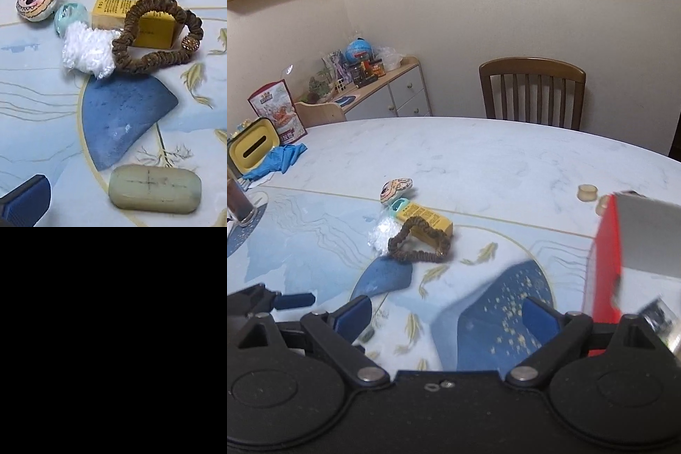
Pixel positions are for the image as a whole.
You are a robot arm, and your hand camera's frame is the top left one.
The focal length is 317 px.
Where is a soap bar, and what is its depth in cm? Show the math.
Location: (155, 188)
Edges: (108, 185), (201, 192)
Apparent size = sqrt((201 - 108)^2 + (192 - 185)^2) = 93 px
Physical size: about 5.3 cm
Depth = focal length * physical size / apparent size = 317 * 5.3 / 93 = 18.1 cm
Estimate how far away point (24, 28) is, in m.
0.28
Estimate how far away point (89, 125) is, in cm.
21.4
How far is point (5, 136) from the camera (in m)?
0.20
